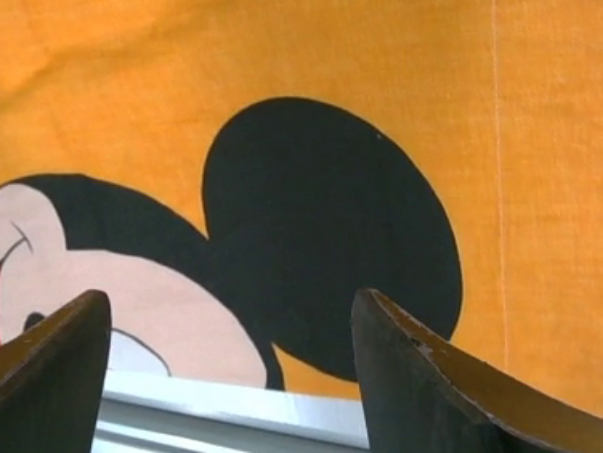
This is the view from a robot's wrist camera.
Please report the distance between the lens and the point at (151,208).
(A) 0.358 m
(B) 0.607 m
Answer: (A) 0.358 m
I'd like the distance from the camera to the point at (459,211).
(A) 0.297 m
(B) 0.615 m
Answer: (A) 0.297 m
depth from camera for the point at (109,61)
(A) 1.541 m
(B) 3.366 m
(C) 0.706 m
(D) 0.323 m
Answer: (D) 0.323 m
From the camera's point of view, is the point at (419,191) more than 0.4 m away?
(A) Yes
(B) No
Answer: (B) No
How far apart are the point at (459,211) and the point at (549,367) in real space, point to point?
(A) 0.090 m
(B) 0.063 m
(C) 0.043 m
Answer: (A) 0.090 m
